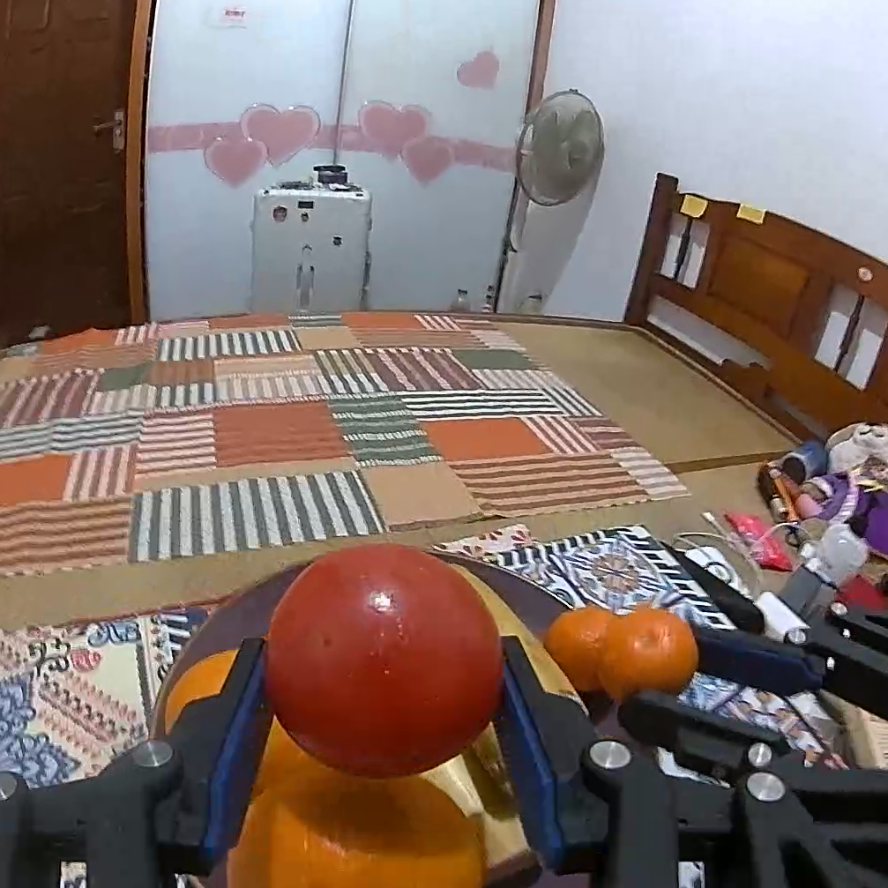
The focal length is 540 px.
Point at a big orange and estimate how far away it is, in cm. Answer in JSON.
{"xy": [357, 880], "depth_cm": 9.7}
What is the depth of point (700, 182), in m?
1.144
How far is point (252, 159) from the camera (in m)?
1.571
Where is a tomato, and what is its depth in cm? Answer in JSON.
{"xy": [384, 661], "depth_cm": 8.8}
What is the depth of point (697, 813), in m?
0.063
